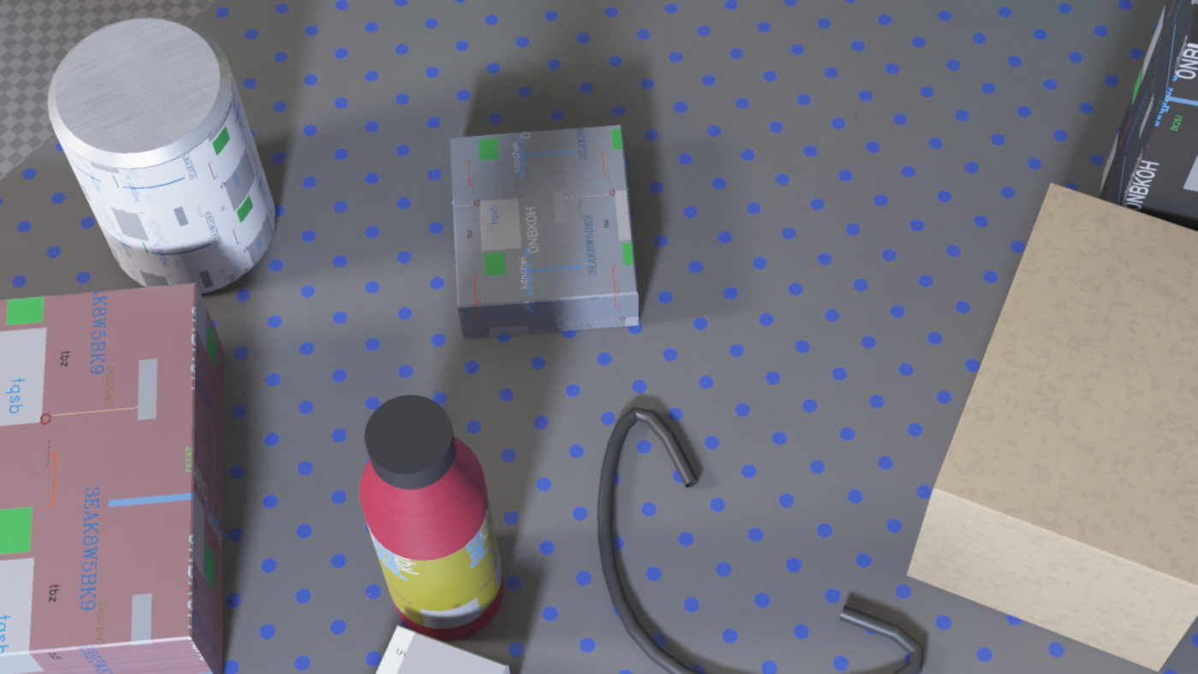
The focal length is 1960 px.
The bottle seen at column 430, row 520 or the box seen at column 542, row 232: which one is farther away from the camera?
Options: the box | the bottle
the box
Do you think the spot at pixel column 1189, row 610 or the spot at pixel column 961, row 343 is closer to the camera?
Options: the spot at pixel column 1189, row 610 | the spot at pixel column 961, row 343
the spot at pixel column 1189, row 610
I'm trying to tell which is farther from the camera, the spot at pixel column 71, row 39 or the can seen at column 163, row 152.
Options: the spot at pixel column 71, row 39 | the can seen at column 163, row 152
the spot at pixel column 71, row 39
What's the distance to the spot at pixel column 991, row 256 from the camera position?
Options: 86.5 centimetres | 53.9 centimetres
86.5 centimetres
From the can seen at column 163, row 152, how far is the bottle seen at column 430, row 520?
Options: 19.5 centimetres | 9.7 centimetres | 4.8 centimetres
19.5 centimetres
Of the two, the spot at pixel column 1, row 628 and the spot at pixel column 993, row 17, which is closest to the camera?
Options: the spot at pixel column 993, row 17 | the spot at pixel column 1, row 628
the spot at pixel column 1, row 628
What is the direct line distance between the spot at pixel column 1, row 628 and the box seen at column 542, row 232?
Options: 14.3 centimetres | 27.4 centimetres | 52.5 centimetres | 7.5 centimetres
27.4 centimetres
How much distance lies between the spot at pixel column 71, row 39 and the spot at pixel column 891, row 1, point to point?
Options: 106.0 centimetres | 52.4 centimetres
106.0 centimetres
